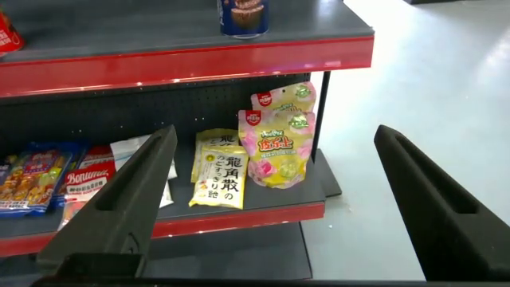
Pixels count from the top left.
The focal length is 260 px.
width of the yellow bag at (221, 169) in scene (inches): 4.8
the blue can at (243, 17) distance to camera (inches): 12.4
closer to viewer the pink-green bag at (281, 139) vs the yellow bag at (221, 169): pink-green bag
